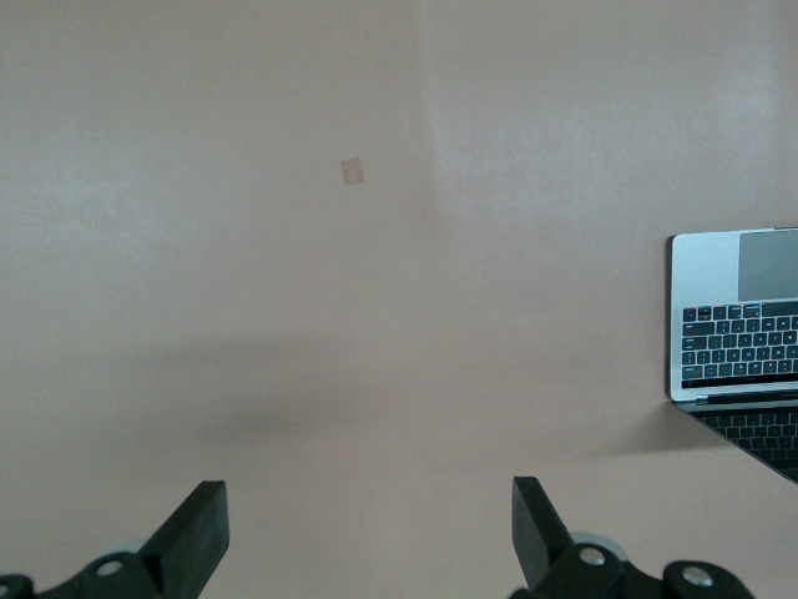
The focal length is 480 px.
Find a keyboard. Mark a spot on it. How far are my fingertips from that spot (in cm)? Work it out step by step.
Where the fingertips would meet: pixel (372, 487), depth ≈ 16.4 cm
Keyboard: pixel (741, 343), depth ≈ 59.8 cm
Forward = object depth - fingertip depth = 59.8 - 16.4 = 43.4 cm
Right of the fingertips ≈ 43.3 cm
Down from the fingertips ≈ -1.4 cm
Total distance = √(forward² + right² + down²) = √(43.4² + 43.3² + (-1.4)²) = 61.3 cm
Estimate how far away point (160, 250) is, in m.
0.582
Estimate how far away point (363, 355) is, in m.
0.601
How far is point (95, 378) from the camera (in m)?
0.602
